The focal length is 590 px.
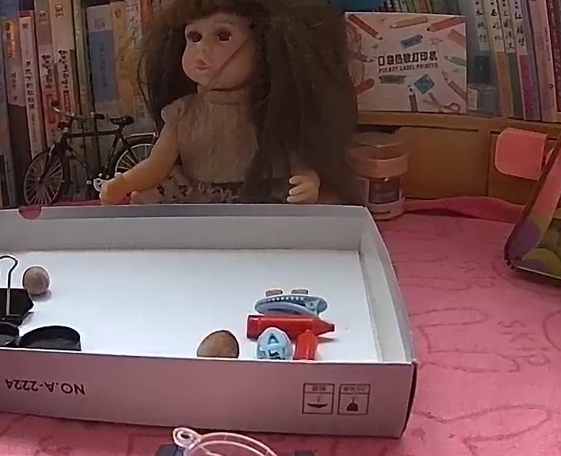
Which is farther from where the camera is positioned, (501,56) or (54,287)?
(501,56)

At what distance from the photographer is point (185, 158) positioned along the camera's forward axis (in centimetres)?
52.0

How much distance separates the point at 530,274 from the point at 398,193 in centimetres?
15.7

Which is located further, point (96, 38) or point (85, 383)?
point (96, 38)

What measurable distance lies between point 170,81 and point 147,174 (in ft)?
0.289

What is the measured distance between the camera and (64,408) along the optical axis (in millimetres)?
234

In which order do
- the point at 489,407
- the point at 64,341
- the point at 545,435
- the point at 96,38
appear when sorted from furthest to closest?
the point at 96,38 > the point at 64,341 > the point at 489,407 > the point at 545,435

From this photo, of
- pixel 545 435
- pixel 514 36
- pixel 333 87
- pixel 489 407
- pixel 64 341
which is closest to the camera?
pixel 545 435

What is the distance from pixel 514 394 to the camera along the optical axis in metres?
0.261

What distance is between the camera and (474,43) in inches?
21.83

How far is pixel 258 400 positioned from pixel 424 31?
17.15 inches

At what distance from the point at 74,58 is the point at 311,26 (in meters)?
0.273

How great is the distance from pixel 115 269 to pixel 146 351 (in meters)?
0.126

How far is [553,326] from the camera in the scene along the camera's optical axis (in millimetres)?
332

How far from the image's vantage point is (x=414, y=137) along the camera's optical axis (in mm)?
560

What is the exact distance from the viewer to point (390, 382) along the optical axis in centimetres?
22.4

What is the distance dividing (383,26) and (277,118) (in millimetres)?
165

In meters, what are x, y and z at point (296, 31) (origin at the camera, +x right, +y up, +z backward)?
(0.014, 0.155, -0.454)

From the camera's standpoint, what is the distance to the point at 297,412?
0.229 meters

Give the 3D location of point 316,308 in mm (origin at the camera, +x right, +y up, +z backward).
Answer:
(20, -44, -330)

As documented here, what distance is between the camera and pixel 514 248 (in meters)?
0.402

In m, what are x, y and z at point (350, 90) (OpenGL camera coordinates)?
(0.057, 0.112, -0.474)

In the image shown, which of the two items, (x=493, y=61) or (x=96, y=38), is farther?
(x=96, y=38)
